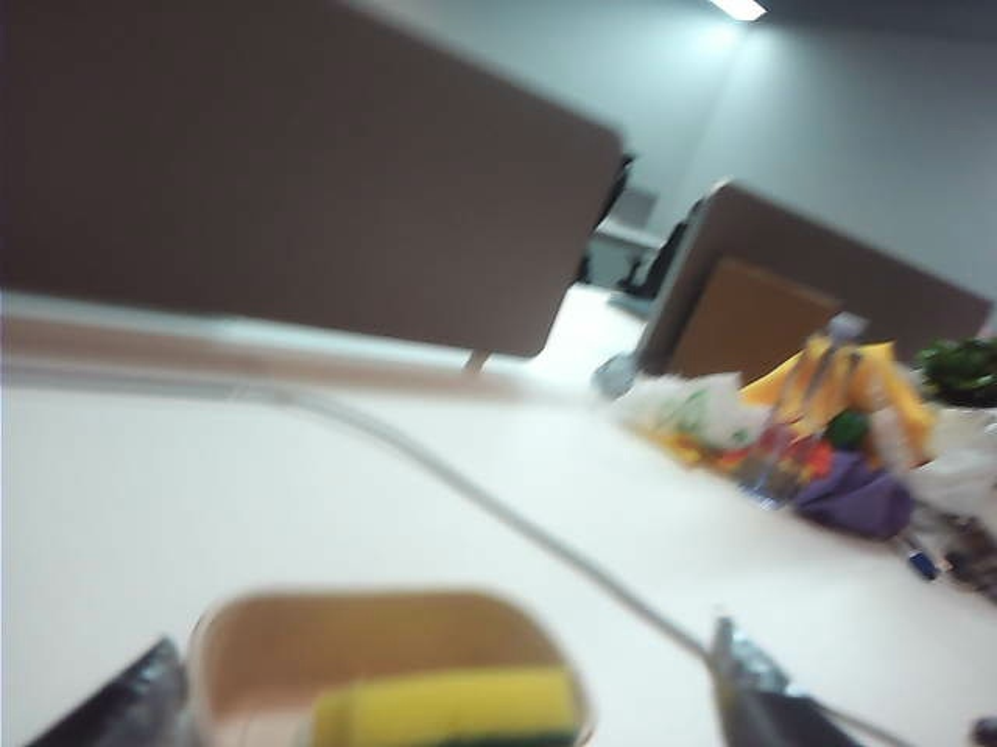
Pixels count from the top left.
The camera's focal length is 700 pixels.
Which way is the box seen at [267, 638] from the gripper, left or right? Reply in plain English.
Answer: The box seen at [267, 638] lies to the gripper's left.
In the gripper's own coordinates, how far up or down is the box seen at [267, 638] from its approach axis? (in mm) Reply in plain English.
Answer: The TCP, moving up or down in the tool frame to center on the box seen at [267, 638], needs to go 186mm down.
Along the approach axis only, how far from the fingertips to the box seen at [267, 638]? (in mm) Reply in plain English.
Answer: The forward offset of the box seen at [267, 638] from the gripper's fingertips along the gripper's axis is 162mm.
